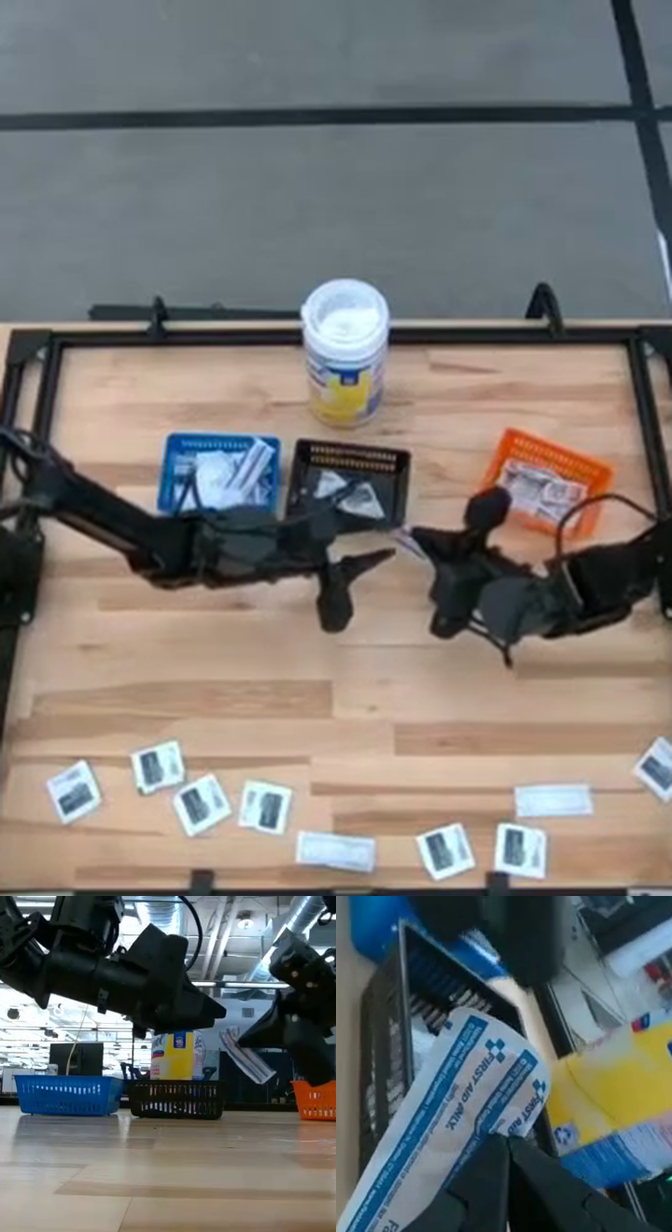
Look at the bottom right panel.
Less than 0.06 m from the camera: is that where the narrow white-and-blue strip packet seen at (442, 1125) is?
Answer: nope
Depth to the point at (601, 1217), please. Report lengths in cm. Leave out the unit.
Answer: 6.6
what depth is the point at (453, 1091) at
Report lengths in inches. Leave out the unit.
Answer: 4.7
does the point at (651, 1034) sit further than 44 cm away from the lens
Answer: nope
